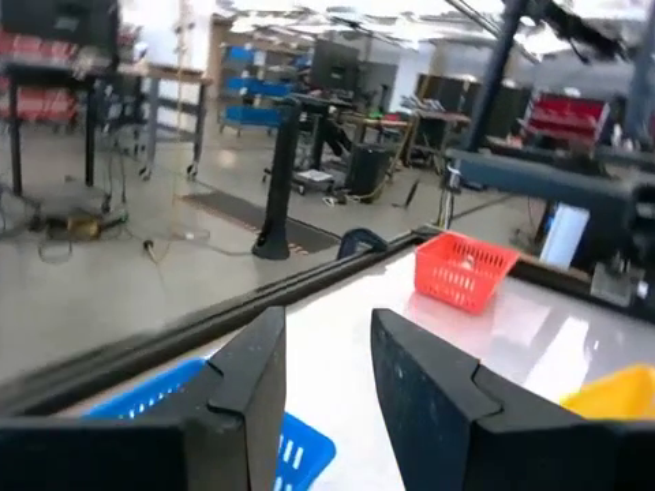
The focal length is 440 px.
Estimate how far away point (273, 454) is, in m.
0.082
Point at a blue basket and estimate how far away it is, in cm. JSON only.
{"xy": [306, 449], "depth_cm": 24.2}
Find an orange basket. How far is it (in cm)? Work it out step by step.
Location: (464, 273)
Edge pixels: (416, 251), (497, 284)
Apparent size = sqrt((497 - 416)**2 + (284 - 251)**2) = 87 px
Real size ~ 10.5 cm
Depth = focal length * real size / apparent size = 440 * 10.5 / 87 = 53.1 cm
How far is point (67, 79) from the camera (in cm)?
292.1
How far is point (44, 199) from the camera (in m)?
3.247
